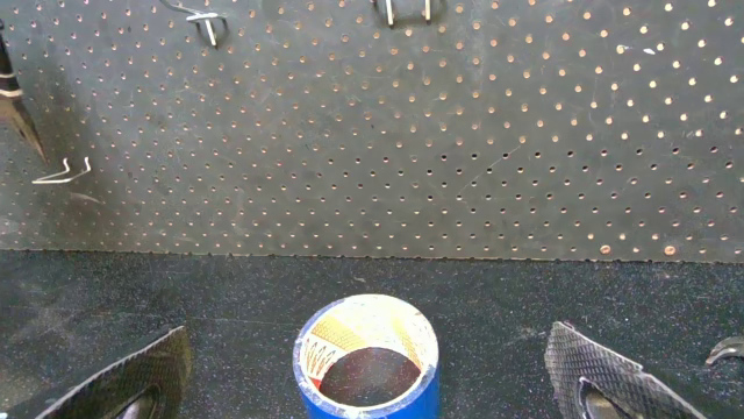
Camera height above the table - 23.2cm
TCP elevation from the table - 15.7cm
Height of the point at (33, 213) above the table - 5.2cm
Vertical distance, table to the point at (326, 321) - 4.7cm
